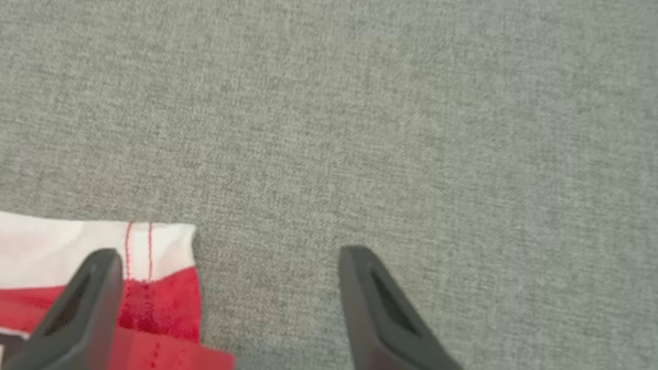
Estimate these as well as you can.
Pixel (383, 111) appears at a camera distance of 17 cm.
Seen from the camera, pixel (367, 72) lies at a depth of 18 cm.
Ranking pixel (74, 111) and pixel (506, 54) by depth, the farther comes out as pixel (506, 54).
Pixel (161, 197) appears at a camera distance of 15 cm.
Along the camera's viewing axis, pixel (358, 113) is 17 cm out.
